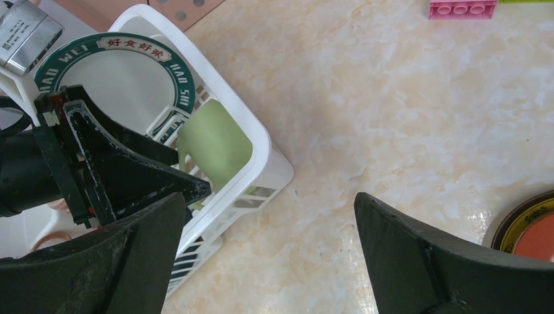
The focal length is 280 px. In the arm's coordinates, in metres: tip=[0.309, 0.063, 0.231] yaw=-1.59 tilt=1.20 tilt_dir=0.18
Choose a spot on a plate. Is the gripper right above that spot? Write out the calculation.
Plate: at (133, 75)
Where the gripper would land: (352, 221)
Error right in the image ≈ -0.254 m
Error up in the image ≈ 0.193 m
Image right, in the arm's axes = (cos(yaw), sin(yaw)) = (cos(-1.59), sin(-1.59)) = (-0.019, -1.000)
Image up, in the arm's axes = (-sin(yaw), cos(yaw)) = (1.000, -0.019)
Move = error right × image right + error up × image up = -0.254 × (-0.019, -1.000) + 0.193 × (1.000, -0.019) = (0.198, 0.250) m
New position = tip + move = (0.309, 0.063) + (0.198, 0.250) = (0.507, 0.313) m
Length of the move = √(0.198² + 0.250²) = 0.319 m
Lined up (within 0.02 m)? 0.319 ≥ 0.02, so no
